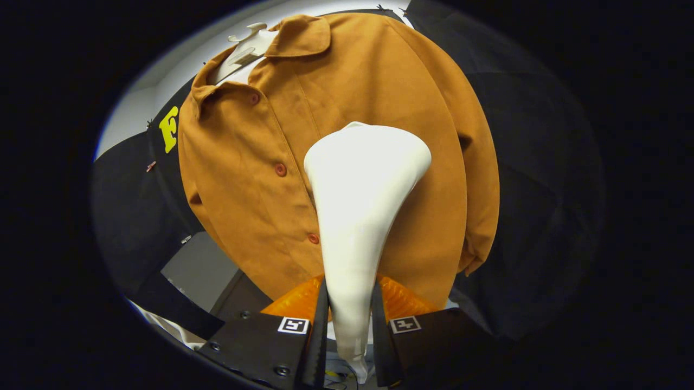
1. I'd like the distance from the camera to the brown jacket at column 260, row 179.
176 millimetres
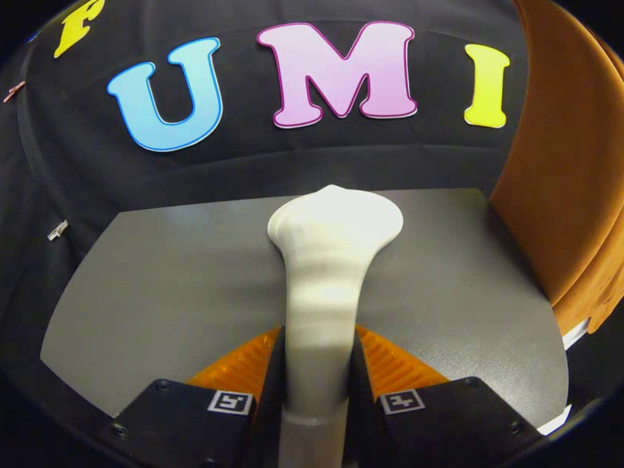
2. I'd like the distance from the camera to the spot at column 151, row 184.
587 millimetres
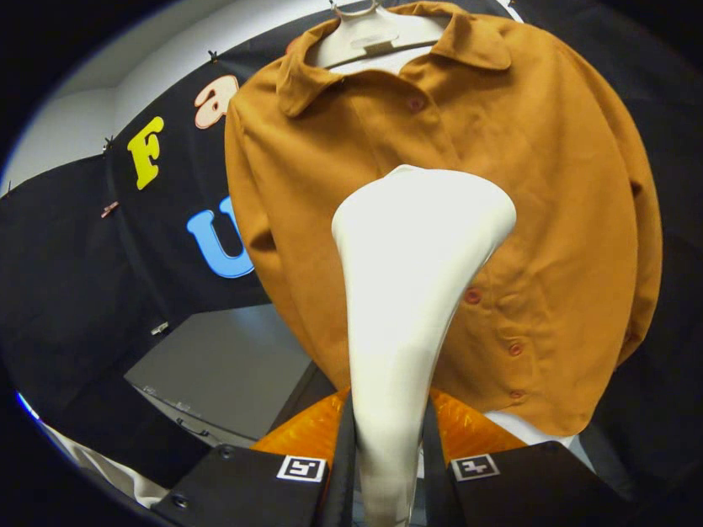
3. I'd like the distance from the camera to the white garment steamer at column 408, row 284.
114 millimetres
